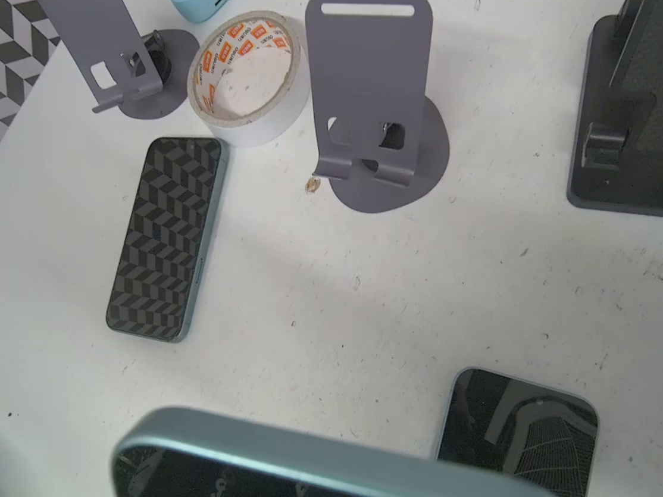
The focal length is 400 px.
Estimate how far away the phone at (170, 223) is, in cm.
28.7
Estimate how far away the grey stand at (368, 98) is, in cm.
19.5
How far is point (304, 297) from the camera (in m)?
0.265
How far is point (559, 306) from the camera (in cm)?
22.0
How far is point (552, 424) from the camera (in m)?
0.203
